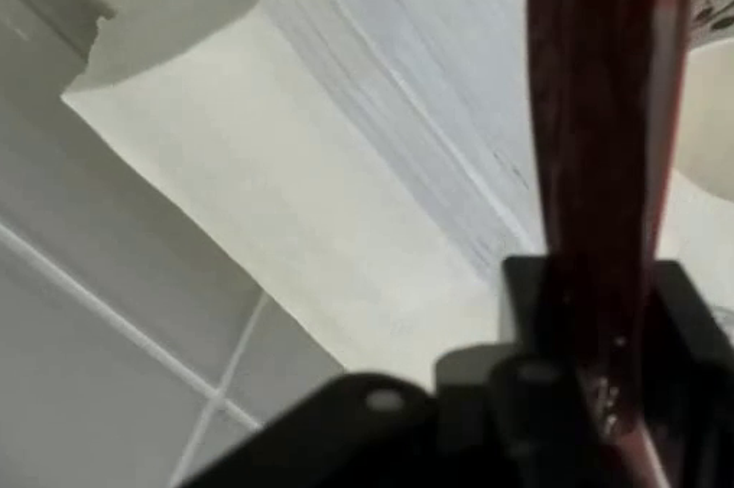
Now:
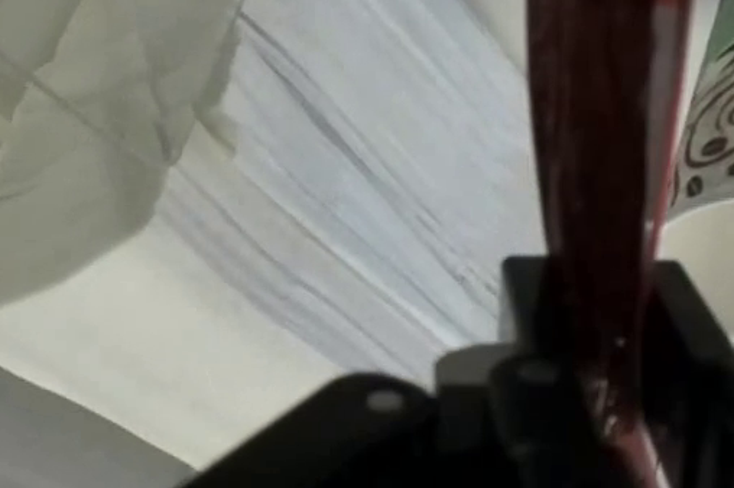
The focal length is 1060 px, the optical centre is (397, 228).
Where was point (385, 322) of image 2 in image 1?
[427, 151]
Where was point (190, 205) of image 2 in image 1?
[285, 5]
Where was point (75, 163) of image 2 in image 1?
out of view
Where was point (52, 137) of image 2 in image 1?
out of view
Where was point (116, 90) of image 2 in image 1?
out of view
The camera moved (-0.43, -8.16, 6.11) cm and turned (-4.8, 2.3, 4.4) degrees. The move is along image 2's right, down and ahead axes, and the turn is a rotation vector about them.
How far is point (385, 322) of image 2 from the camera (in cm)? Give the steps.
In image 1: (427, 151)
Lens distortion: small
With the camera's turn undone = (427, 151) rotated by (4.8, -2.3, -4.4) degrees = (375, 61)
Parallax in y = 61 − 322 = -261 px
Pixels from centre = 61 − 228 = -167 px
Depth = (focal length × move down − pixels from centre × move ahead) ÷ parallax = (1060 × (-8.16) − (-167) × 6.11) ÷ (-261) = (-8649.6 − (-1020.37)) ÷ (-261) = -7629.23 ÷ (-261) = 29.2 cm
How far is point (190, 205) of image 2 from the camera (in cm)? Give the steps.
In image 1: (285, 5)
Lens distortion: small
With the camera's turn undone = (285, 5) rotated by (4.8, -2.3, -4.4) degrees = (218, -80)
Parallax in y = -80 − 205 = -285 px
Pixels from centre = -80 − 228 = -308 px
Depth = (focal length × move down − pixels from centre × move ahead) ÷ parallax = (1060 × (-8.16) − (-308) × 6.11) ÷ (-285) = (-8649.6 − (-1881.88)) ÷ (-285) = -6767.72 ÷ (-285) = 23.7 cm
